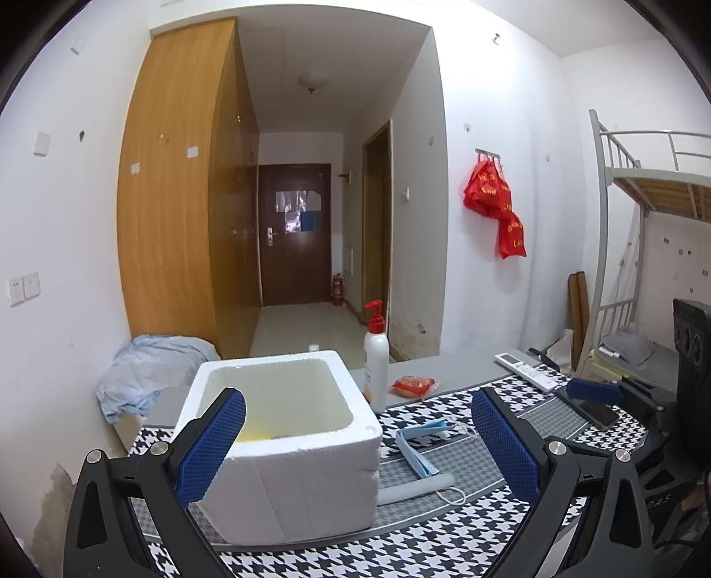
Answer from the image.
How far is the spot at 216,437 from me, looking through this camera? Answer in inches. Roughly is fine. 3 inches.
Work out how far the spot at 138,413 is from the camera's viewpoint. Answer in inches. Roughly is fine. 31 inches.
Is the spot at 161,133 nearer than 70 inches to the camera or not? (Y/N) Y.
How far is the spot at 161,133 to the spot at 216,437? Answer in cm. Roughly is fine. 163 centimeters.
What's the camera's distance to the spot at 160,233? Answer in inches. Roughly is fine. 44 inches.
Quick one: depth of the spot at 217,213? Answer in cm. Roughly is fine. 135 centimeters.
